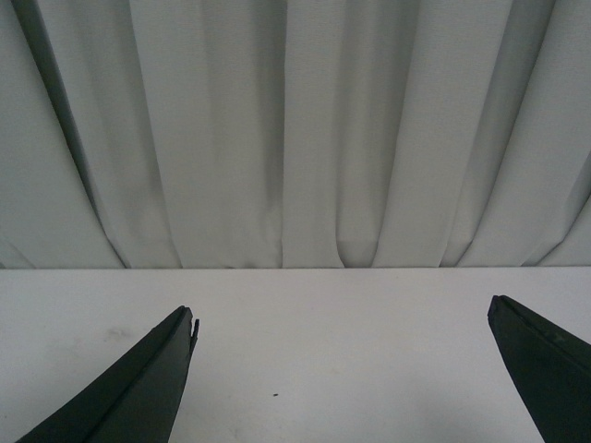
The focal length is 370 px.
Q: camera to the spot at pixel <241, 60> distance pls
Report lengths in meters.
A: I'd say 0.354 m.
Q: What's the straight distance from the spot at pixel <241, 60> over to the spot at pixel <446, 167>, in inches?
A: Roughly 9.8 in.
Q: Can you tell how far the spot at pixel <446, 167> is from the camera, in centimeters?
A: Maybe 41.6 cm.
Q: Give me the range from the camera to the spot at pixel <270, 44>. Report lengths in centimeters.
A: Somewhere near 35.2 cm.
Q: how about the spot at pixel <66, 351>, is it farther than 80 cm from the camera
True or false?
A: false
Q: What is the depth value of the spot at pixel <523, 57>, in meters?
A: The spot at pixel <523, 57> sits about 0.372 m away.
